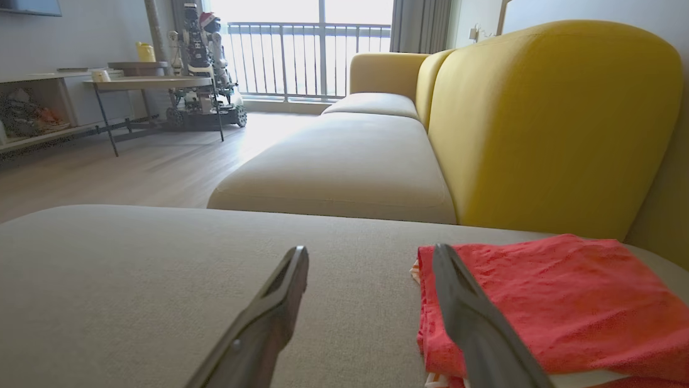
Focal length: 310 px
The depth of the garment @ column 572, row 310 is 21.7 cm.
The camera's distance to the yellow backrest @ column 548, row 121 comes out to 50.0 cm.
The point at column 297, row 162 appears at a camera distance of 81.6 cm.
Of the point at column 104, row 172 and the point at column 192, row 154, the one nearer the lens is the point at column 104, row 172.
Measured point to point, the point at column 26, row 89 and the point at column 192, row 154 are 113.8 cm apart.
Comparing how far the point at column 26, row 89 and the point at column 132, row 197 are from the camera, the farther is the point at column 26, row 89.
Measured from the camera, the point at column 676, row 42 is 47.8 cm away.
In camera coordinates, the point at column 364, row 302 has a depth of 30.5 cm.
